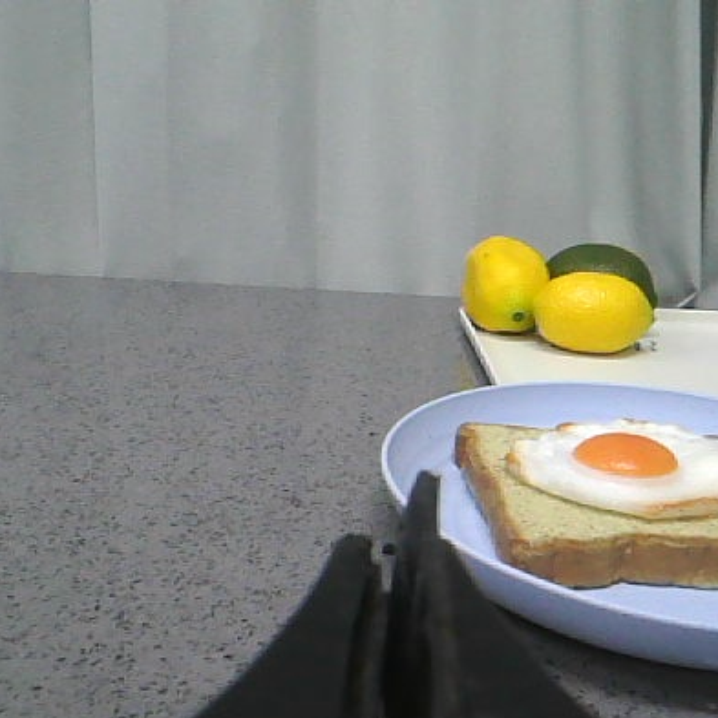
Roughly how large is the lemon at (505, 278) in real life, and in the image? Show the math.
Physical size ≈ 7.1 cm
Edge pixels: (498, 331), (511, 237)
Size in the image = √((511 - 498)² + (331 - 237)²) = 95 px
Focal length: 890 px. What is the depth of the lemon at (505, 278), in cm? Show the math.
Depth = focal length × physical size / size in the image = 890 × 7.1 / 95 = 66.5 cm
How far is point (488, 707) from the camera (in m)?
0.077
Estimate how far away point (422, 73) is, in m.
0.729
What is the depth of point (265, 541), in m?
0.345
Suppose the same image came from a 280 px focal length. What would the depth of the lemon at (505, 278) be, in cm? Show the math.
Depth = focal length × physical size / size in the image = 280 × 7.1 / 95 = 20.9 cm
